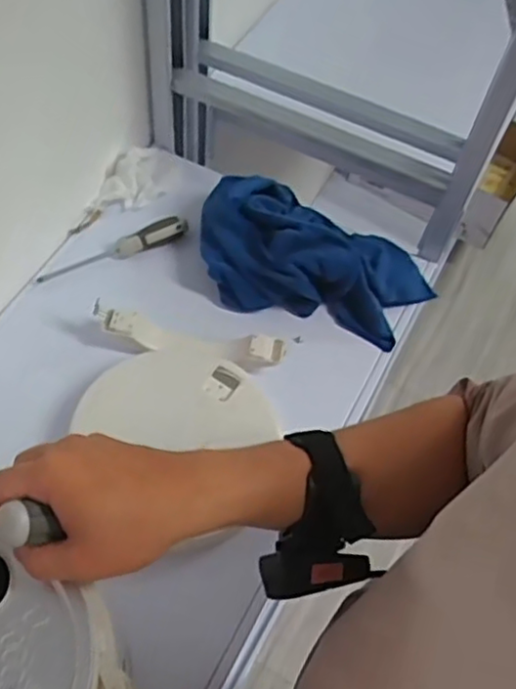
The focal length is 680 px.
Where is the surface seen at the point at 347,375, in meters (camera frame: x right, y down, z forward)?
(0.103, 0.038, 0.791)

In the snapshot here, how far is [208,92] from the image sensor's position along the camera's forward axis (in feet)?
2.917

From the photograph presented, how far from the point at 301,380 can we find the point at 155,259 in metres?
0.227

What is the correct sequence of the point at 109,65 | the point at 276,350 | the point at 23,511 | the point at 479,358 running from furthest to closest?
the point at 479,358
the point at 109,65
the point at 276,350
the point at 23,511

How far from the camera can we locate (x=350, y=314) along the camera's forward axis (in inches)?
31.12

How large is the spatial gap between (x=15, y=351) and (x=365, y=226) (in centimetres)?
173.4

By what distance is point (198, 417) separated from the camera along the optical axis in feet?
2.274

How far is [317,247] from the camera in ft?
2.505

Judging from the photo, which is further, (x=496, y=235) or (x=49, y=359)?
(x=496, y=235)

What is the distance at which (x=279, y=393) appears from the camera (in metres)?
0.794

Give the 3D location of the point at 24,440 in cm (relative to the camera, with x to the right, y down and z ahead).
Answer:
(-26.2, 10.8, 74.5)

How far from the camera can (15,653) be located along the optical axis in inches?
15.46

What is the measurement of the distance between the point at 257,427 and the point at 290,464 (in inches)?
10.90

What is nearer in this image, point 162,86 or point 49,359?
point 49,359

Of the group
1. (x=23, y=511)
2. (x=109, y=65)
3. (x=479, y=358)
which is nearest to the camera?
(x=23, y=511)

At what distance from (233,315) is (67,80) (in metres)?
0.339

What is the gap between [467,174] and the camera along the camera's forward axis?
81.6 centimetres

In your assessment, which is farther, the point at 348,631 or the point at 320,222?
the point at 320,222

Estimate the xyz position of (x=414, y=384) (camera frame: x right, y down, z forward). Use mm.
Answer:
(467, 124, 2045)

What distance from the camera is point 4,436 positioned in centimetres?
73.8

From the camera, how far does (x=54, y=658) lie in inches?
15.40

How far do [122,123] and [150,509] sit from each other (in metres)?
0.627

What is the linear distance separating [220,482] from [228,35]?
1979 millimetres
